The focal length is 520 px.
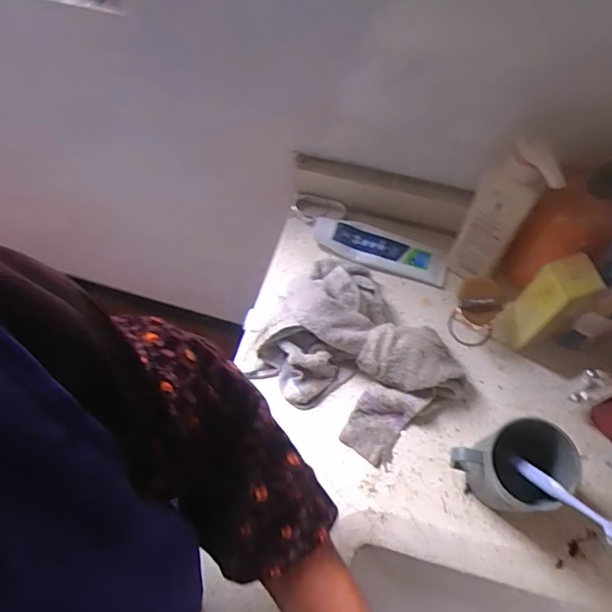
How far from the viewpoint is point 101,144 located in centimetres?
80.6

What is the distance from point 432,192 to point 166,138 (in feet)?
1.425

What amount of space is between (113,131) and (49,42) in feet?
0.556

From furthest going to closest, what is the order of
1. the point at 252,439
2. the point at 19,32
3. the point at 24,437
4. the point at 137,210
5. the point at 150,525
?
the point at 137,210 > the point at 19,32 > the point at 252,439 > the point at 150,525 > the point at 24,437

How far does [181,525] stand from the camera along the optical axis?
311 mm

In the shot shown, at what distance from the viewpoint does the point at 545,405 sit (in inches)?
22.51

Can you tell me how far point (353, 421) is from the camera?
0.568m

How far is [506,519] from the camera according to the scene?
53.3 cm

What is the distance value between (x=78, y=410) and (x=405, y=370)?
0.398 metres

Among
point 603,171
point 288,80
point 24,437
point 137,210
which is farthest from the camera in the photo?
point 137,210

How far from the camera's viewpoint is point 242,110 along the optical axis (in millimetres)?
830

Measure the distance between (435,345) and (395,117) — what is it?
1.138 feet

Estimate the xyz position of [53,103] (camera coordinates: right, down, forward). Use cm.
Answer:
(-35.9, -28.8, 73.3)

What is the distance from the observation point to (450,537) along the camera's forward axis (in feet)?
1.730

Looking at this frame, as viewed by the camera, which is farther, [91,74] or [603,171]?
[91,74]

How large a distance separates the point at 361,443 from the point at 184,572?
0.921 ft

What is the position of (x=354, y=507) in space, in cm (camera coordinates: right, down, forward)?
(5.1, 21.1, 54.2)

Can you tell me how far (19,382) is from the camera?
0.614ft

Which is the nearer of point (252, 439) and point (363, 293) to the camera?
point (252, 439)

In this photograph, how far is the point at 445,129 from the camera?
2.443 feet

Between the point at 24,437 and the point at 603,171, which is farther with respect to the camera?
the point at 603,171

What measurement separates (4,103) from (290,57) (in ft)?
1.440

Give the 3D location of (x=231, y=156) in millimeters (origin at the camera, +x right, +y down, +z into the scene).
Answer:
(-126, -252, 870)
